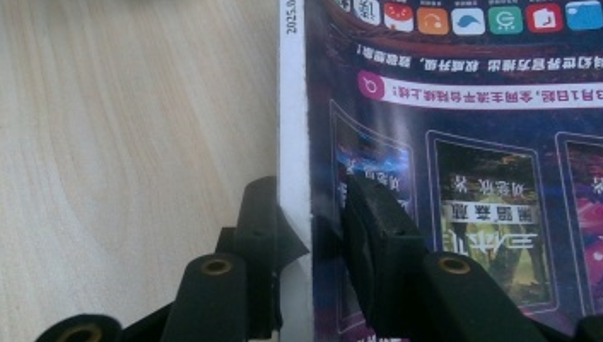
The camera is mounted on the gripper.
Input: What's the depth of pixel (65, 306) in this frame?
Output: 13.2 cm
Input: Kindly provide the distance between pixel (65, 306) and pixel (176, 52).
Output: 11.5 cm
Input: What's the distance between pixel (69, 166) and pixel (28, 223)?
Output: 2.7 cm
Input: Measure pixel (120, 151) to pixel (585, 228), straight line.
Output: 18.6 cm
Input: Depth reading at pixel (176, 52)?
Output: 16.5 cm
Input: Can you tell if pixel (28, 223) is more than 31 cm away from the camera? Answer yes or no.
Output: no
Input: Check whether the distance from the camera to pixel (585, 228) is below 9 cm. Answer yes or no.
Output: no
